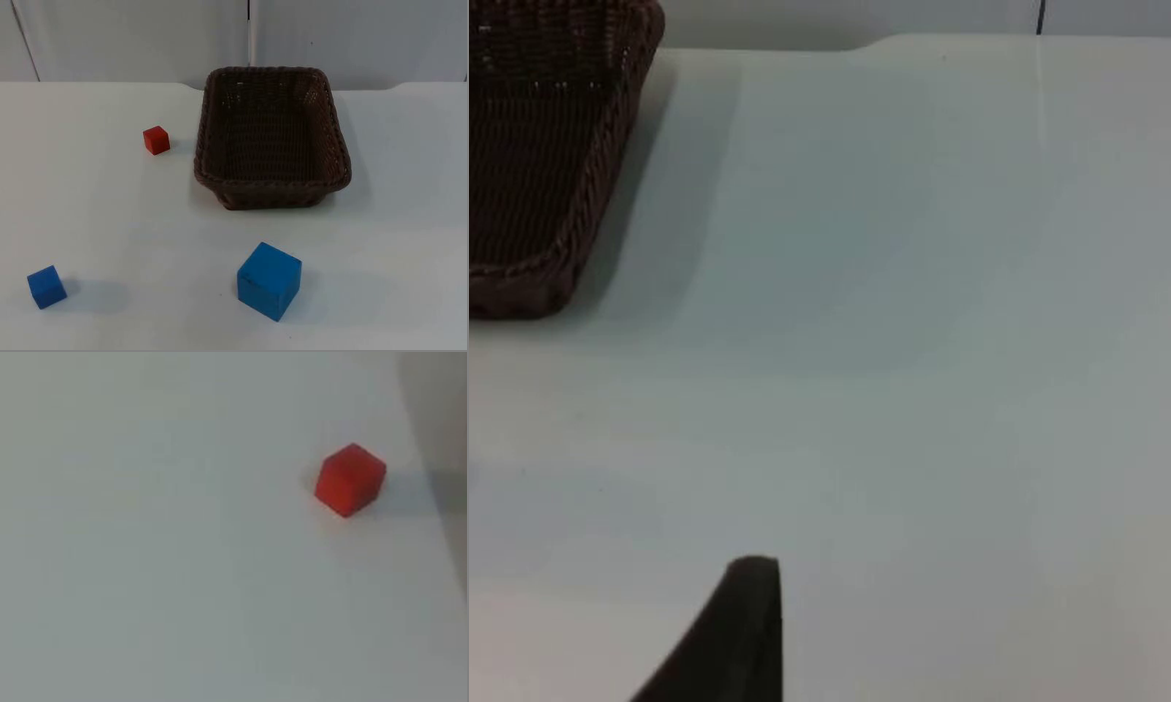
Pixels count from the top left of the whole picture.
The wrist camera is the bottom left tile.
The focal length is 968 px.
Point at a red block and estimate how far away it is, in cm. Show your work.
Location: (347, 480)
Edges: (330, 507), (369, 452)
Apparent span = sqrt((369 - 330)^2 + (507 - 452)^2) = 67 px
Actual span: about 4.0 cm
Distance = focal length * actual span / apparent span = 968 * 4.0 / 67 = 57.8 cm
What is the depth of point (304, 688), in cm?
51.7
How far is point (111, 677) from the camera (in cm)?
51.6
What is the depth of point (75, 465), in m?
0.611
